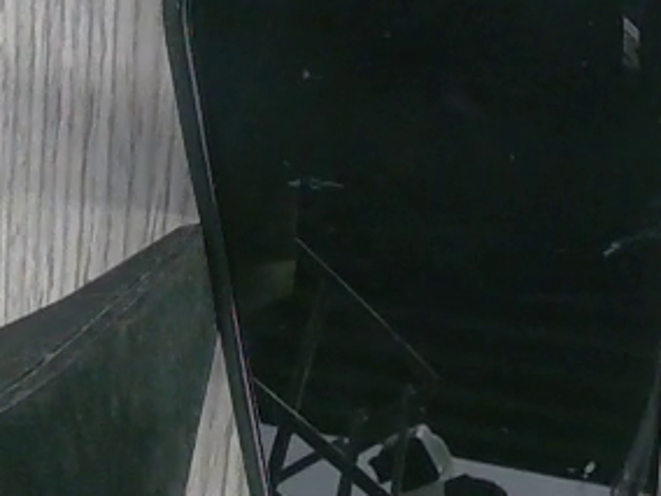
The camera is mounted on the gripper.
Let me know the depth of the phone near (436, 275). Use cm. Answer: 14
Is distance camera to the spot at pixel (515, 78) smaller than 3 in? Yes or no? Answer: No.
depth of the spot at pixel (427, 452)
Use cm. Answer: 16
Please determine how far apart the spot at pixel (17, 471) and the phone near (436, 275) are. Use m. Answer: 0.08
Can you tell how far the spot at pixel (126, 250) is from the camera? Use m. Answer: 0.17
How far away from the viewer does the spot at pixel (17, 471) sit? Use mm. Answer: 85
